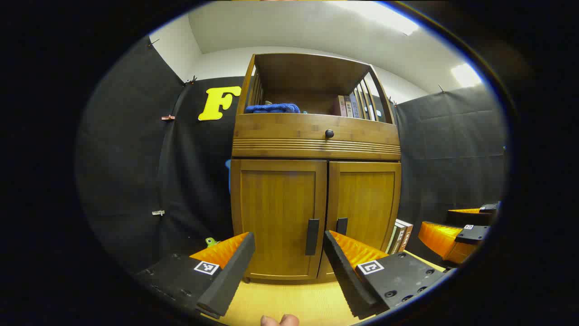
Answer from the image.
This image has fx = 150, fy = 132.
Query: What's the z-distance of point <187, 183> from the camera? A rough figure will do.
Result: about 0.81 meters
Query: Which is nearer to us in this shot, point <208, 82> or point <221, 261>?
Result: point <221, 261>
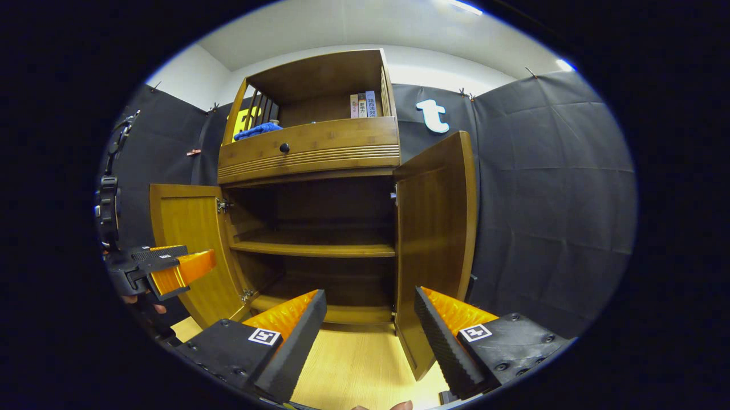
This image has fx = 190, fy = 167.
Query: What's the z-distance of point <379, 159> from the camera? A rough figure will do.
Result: about 0.42 meters
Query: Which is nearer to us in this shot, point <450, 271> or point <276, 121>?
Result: point <450, 271>
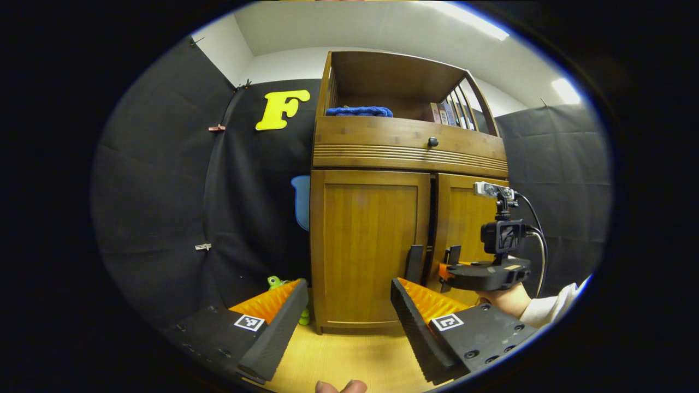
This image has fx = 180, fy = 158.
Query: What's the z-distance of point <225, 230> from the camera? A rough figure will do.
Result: about 0.83 meters
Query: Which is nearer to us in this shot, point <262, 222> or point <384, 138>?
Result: point <384, 138>
